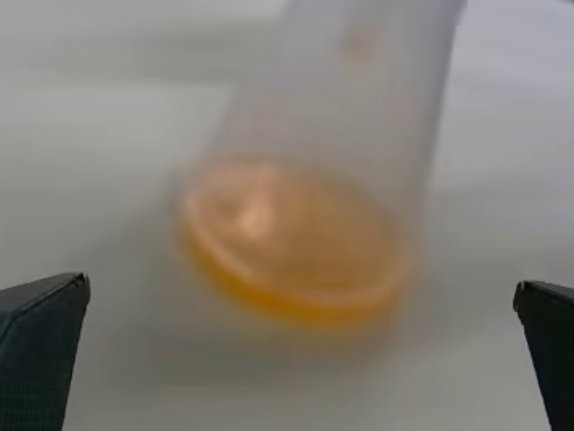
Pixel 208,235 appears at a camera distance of 23 cm.
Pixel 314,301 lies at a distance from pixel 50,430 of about 14 cm.
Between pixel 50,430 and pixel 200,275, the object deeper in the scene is pixel 200,275.
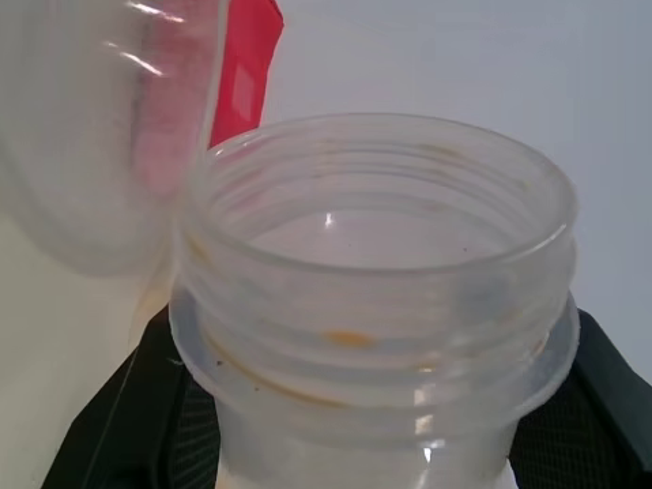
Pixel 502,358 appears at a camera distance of 7 cm.
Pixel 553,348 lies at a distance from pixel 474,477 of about 2 cm.
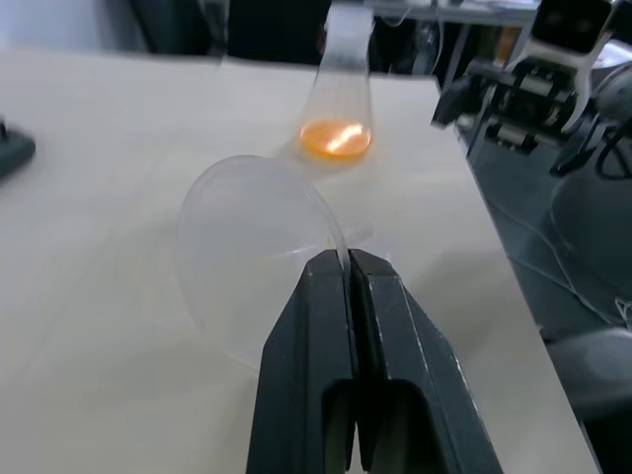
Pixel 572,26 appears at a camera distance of 26 cm.
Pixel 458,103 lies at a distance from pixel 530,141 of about 7 cm.
